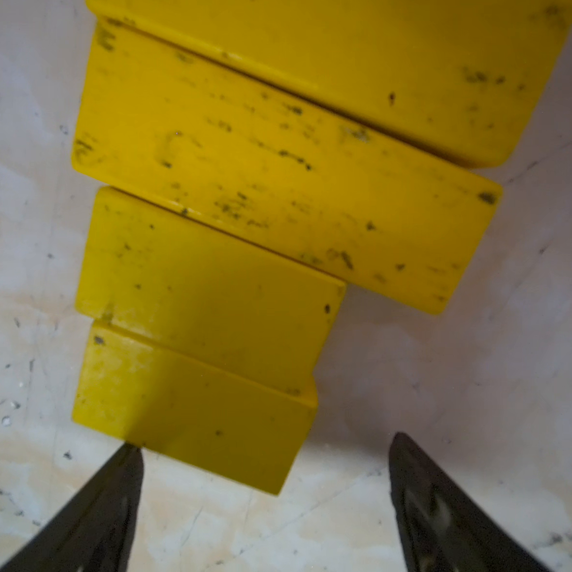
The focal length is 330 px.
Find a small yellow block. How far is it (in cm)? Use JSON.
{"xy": [189, 134], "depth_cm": 7.0}
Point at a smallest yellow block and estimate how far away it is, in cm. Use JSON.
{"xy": [154, 397], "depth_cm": 8.5}
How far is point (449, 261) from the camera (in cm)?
7.3
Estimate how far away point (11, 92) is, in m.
0.08
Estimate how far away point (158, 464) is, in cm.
10.8
